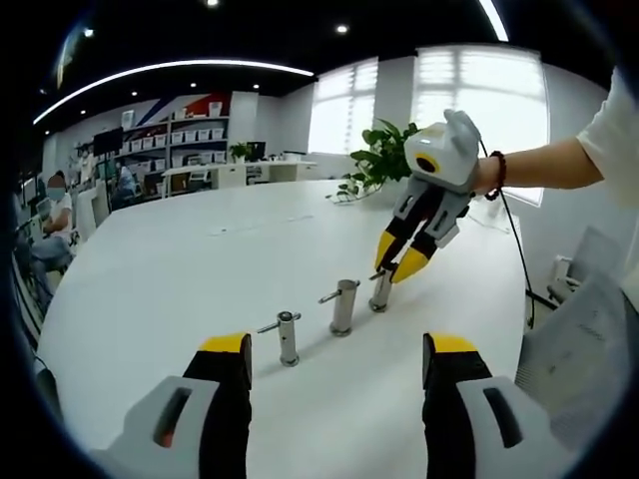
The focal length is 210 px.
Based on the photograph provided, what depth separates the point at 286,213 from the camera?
624 millimetres

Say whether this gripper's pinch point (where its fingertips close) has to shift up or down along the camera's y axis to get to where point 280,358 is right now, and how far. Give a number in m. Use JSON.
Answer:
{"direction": "down", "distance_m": 0.057}

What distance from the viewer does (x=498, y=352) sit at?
18.2 centimetres

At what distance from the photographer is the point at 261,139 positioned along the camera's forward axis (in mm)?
4837

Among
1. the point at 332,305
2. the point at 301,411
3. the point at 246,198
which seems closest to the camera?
the point at 301,411

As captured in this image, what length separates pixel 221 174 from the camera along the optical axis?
8.422 ft

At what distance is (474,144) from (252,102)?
591.9 centimetres

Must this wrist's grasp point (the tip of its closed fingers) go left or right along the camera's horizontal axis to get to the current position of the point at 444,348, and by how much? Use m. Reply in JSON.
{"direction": "right", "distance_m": 0.051}

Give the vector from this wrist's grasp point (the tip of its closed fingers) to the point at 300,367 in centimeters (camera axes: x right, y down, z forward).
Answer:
(-3.5, 6.2, 6.2)

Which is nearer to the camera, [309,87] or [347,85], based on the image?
[347,85]

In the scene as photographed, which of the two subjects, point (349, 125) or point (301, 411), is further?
point (349, 125)

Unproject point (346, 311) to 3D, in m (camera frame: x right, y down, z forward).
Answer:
(0.015, 0.072, 0.212)

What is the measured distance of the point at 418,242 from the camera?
8.66 inches

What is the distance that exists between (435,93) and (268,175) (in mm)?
3681

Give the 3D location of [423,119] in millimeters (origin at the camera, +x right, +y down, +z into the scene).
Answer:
(1169, -1592, 2195)

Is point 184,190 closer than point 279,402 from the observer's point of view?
No

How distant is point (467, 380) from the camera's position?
56 mm

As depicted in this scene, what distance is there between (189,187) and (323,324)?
4.89 metres

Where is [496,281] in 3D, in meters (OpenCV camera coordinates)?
(0.348, 0.083, 0.344)

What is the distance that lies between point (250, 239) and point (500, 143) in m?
2.51

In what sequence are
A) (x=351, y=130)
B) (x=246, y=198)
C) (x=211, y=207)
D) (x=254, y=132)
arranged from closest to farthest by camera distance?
(x=211, y=207), (x=246, y=198), (x=351, y=130), (x=254, y=132)

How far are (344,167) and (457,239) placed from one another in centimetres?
318.4

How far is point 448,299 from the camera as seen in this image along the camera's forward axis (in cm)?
29.2

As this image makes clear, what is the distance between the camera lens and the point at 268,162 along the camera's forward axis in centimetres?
322.7

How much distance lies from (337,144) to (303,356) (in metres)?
3.89

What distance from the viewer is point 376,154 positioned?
0.85 meters

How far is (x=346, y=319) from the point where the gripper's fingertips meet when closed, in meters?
0.10
